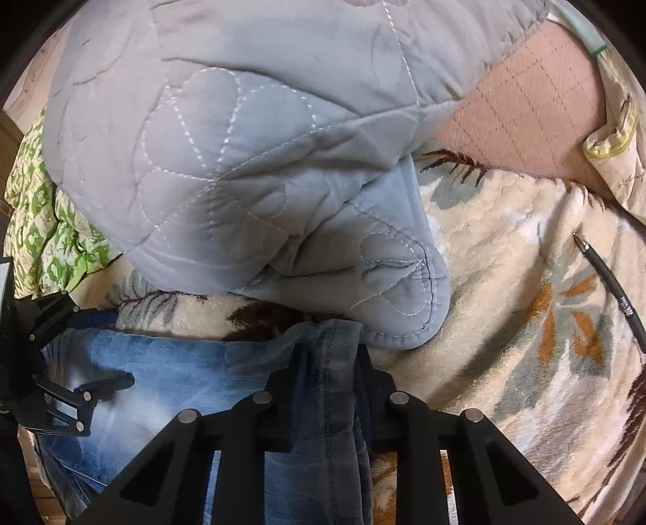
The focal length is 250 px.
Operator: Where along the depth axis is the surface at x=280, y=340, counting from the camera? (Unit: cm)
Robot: Close to 12.3 centimetres.
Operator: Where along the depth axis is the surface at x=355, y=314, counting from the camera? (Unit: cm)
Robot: Close to 12.1 centimetres.
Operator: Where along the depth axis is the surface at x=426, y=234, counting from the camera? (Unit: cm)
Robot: Close to 12.7 centimetres.
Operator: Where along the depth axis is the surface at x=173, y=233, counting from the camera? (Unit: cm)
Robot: Close to 8.0 centimetres.
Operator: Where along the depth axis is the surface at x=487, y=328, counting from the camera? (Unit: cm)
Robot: Close to 10.9 centimetres.
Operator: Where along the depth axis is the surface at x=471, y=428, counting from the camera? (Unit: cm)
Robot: Close to 5.9 centimetres.
